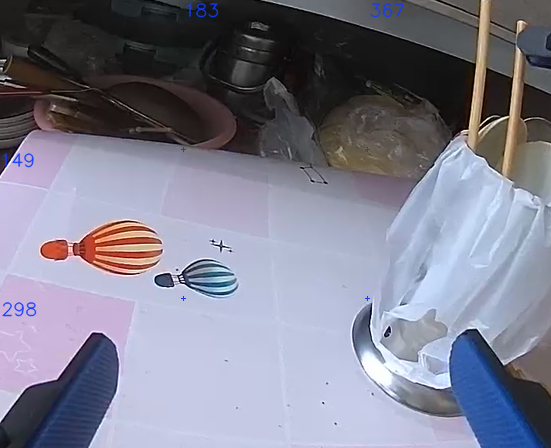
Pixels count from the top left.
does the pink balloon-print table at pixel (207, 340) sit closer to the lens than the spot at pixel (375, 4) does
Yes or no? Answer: Yes
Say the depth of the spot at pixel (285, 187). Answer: 47.9 cm
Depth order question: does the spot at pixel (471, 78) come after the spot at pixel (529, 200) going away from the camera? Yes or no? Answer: Yes
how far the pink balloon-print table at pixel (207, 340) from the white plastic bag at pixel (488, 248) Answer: 18.3 cm
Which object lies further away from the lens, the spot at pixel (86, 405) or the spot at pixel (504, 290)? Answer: The spot at pixel (504, 290)
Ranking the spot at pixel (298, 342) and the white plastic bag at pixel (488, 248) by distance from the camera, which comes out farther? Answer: The spot at pixel (298, 342)
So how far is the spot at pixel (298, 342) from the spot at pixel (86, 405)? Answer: 23.5 cm
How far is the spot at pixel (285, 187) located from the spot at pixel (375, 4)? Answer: 20.3 cm
